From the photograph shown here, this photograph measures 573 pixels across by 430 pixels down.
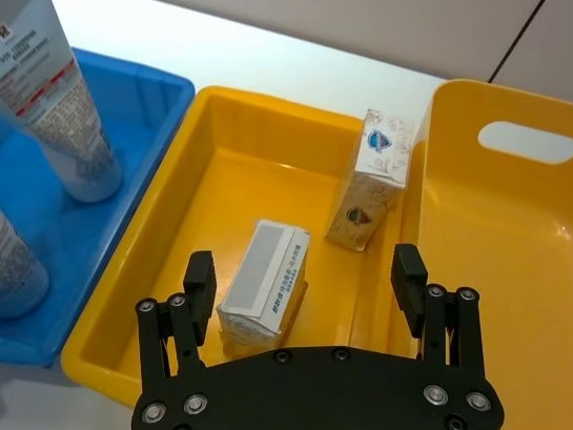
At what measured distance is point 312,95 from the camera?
44.6 centimetres

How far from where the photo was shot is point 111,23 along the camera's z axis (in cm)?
47.9

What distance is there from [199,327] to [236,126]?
0.771ft

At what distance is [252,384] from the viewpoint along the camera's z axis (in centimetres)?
11.5

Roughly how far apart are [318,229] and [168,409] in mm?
255

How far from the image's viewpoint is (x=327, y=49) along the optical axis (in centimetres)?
48.4

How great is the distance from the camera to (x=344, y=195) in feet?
0.95

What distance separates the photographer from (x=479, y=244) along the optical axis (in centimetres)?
36.9

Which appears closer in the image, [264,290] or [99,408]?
[264,290]

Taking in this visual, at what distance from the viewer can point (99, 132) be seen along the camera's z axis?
30.0cm

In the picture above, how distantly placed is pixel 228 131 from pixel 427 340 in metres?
0.27

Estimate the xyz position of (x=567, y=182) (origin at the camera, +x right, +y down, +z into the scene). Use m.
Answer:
(0.247, -0.029, 0.360)

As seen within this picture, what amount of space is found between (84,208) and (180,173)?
98mm

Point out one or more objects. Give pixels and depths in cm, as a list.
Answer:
- carton [263, 284]: 21.1 cm

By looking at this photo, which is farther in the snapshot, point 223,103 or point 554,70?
point 554,70

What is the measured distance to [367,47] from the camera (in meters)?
0.48

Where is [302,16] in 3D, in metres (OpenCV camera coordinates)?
(0.018, -0.227, 0.471)
